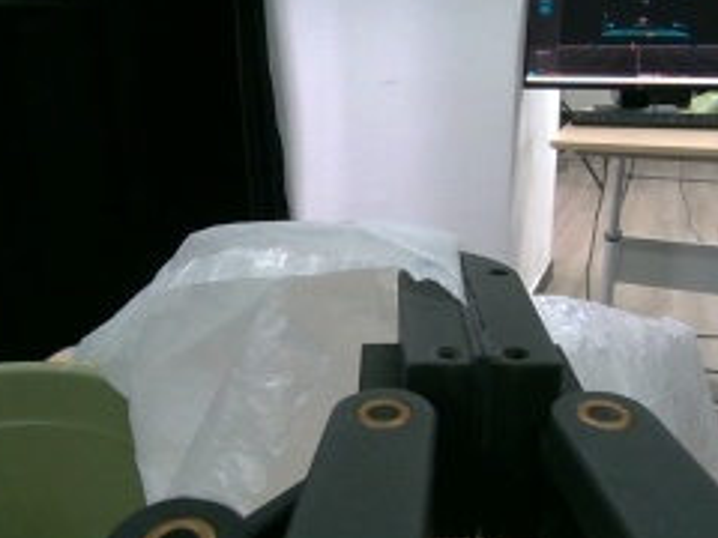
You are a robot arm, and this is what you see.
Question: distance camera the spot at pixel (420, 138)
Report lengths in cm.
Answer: I'd say 183.4 centimeters.

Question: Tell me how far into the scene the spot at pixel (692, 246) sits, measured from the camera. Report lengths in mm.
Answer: 1712 millimeters or so.

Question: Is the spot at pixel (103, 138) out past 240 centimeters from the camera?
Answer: No

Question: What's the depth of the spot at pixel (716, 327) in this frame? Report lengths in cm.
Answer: It's about 207.7 centimeters away.

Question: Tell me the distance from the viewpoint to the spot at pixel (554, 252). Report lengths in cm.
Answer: Its depth is about 274.8 centimeters.

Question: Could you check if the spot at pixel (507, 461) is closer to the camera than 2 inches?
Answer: No

